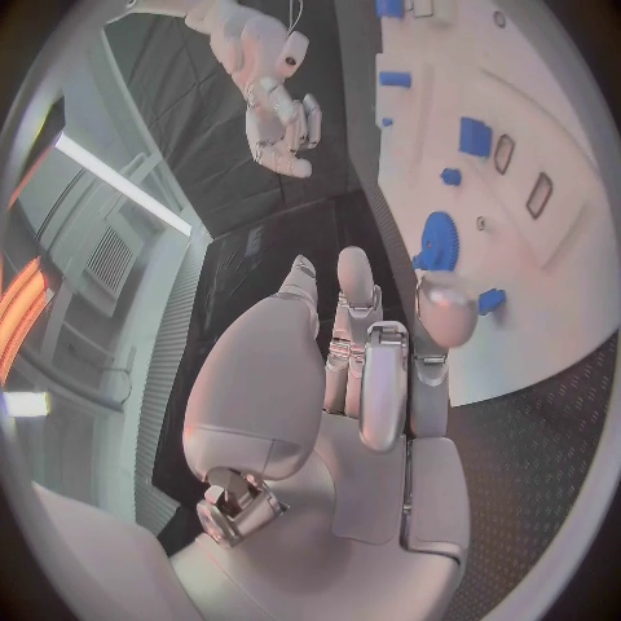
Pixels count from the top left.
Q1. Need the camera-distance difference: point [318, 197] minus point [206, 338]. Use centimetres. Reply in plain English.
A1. Point [318, 197] is more remote from the camera than point [206, 338] by 30.8 cm.

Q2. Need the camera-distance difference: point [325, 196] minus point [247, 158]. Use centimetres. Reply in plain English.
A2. Point [325, 196] is more remote from the camera than point [247, 158] by 21.1 cm.

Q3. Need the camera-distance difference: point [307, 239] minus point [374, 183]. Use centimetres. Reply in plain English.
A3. Point [307, 239] is more remote from the camera than point [374, 183] by 65.5 cm.

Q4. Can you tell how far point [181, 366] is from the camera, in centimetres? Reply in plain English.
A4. From the viewpoint of this photo, point [181, 366] is 87.3 cm away.

